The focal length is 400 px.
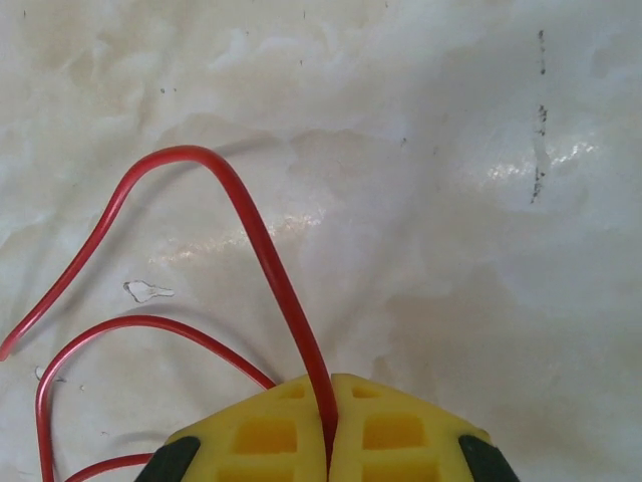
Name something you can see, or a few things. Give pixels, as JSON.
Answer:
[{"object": "red cable", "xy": [263, 252]}]

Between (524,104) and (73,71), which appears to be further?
(73,71)

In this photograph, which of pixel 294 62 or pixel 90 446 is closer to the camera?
pixel 294 62

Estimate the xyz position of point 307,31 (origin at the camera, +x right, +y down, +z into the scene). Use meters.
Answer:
(-0.003, -0.054, 0.099)

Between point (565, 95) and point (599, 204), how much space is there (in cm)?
2.6

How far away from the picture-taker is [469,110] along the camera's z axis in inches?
3.71

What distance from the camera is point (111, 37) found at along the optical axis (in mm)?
110

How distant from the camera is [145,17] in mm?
107

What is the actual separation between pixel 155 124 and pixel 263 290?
0.056 m

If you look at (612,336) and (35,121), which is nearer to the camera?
(612,336)

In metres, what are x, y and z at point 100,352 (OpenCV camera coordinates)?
(-0.072, 0.035, 0.128)

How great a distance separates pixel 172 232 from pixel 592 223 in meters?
0.111

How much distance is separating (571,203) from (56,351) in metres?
0.161

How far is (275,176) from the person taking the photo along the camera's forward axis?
0.350ft

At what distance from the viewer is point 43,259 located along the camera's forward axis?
127 millimetres

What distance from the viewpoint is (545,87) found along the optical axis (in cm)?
9.0

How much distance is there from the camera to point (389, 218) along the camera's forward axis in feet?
0.336

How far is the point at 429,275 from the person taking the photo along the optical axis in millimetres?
103
